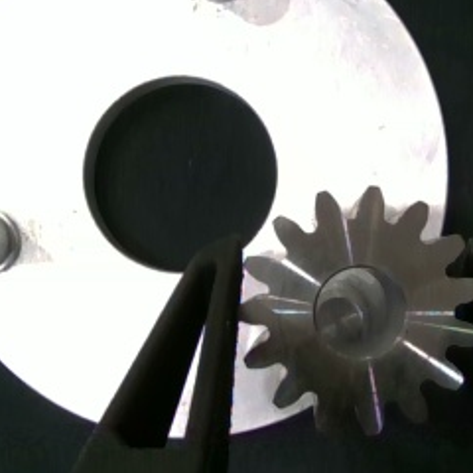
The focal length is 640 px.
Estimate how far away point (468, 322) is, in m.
0.111
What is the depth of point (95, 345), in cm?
16.7
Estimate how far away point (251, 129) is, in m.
0.170
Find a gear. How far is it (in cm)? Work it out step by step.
Position in the image: (361, 300)
Opposite edges: (357, 418), (365, 191)
Apparent size = sqrt((365 - 357)^2 + (418 - 191)^2) = 227 px
Real size: about 3.9 cm
Distance from the camera = focal length * real size / apparent size = 640 * 3.9 / 227 = 11.0 cm
